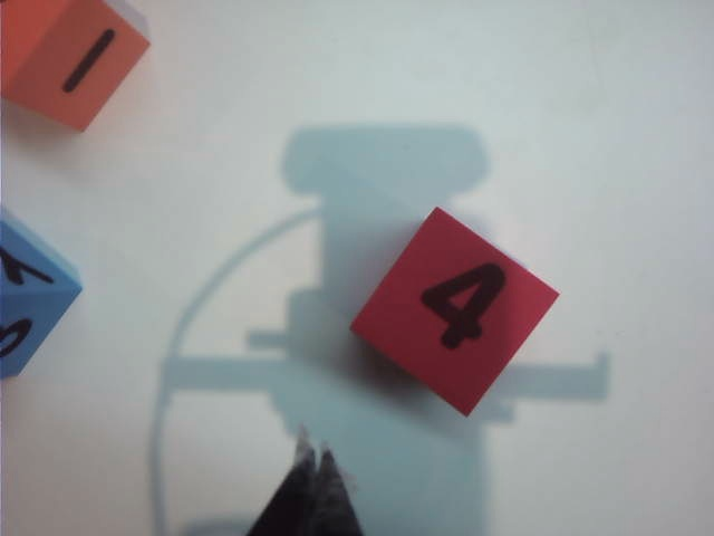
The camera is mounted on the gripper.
For someone standing behind the camera and looking the same way, is the orange block located at (70, 50) to their right or left?
left
After rotating the image a quarter turn to the right, would the orange block located at (70, 50) sit below or above the red cube located at (454, 307)?
above
Tap the blue block located at (40, 285) on its side farthest from the red cube located at (454, 307). Does it scoot left or right as the camera sees it?
right
Suppose a haze effect is added that grows stronger toward the bottom of the picture; which of the orange block located at (70, 50) or the blue block located at (40, 285) looks hazier?
the blue block
